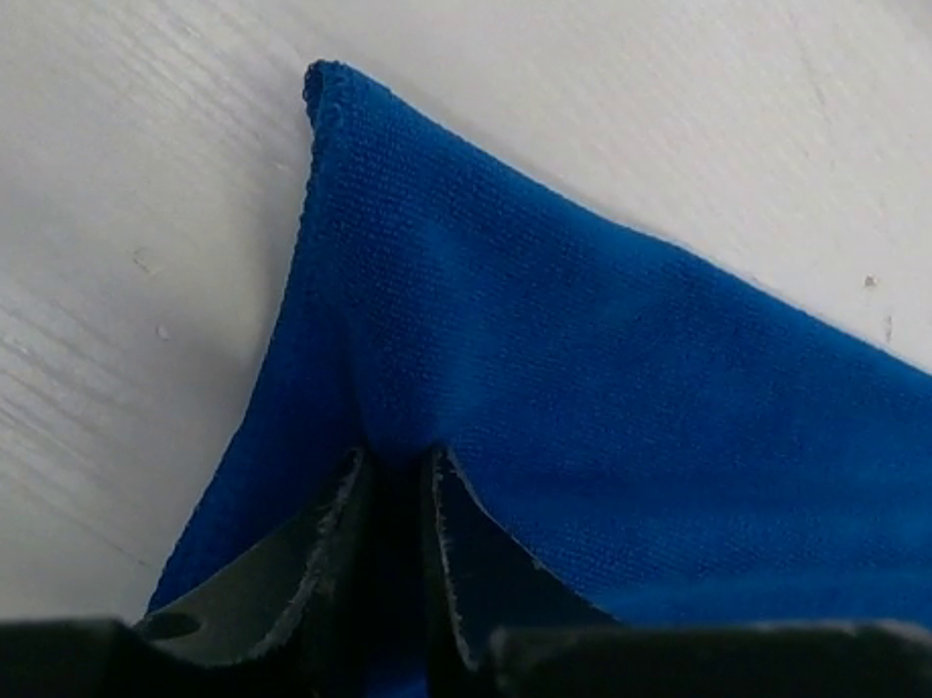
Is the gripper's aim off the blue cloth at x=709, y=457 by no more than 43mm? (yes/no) No
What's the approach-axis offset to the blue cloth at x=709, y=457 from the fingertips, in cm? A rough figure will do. ~1cm
